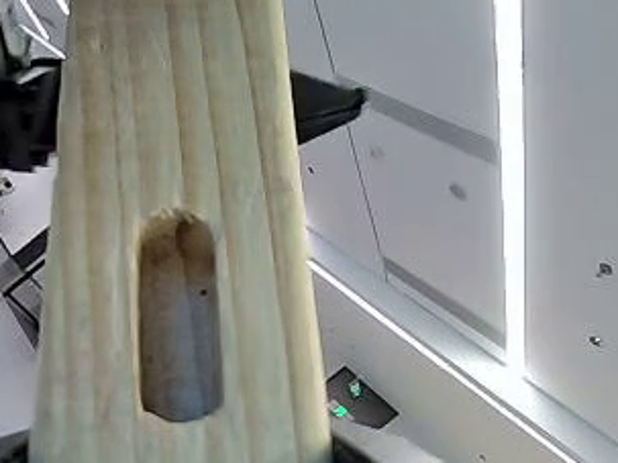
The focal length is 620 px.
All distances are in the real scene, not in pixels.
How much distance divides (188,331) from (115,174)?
0.097 feet

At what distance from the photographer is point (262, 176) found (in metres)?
0.107

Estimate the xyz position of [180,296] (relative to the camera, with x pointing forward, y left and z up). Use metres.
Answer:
(0.099, 0.020, -0.010)

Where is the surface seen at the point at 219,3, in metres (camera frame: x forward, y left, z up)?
(0.129, 0.018, 0.042)

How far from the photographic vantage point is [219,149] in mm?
110

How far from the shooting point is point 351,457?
7.7cm

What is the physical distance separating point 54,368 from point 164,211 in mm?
32

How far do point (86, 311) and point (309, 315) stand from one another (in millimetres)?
33

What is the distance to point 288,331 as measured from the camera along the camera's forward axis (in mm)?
91

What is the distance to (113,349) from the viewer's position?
0.085m

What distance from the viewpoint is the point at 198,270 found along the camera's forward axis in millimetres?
101

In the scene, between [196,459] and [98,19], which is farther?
[98,19]

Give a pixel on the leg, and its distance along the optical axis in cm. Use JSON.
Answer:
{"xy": [180, 445], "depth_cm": 7.8}

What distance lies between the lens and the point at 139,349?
88 millimetres

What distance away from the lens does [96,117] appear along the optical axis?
0.109 m

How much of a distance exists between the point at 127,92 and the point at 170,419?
5.9cm
